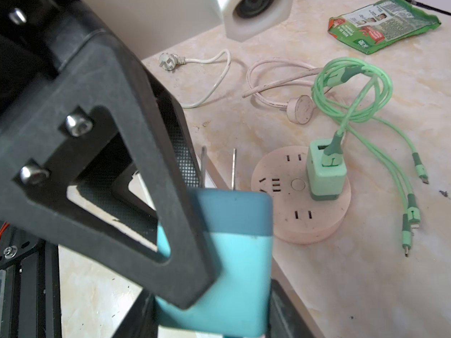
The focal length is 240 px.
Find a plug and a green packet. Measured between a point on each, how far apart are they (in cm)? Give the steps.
Plug: pixel (325, 175), depth: about 21.0 cm
Green packet: pixel (370, 28), depth: about 42.3 cm
Gap across the image: about 28.9 cm
Depth gap = 42.3 - 21.0 = 21.3 cm
Distance = sqrt(gap across the image^2 + depth gap^2) = sqrt(28.9^2 + 21.3^2) = 35.9 cm
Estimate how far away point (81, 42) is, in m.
0.072
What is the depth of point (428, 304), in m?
0.203
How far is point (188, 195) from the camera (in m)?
0.080
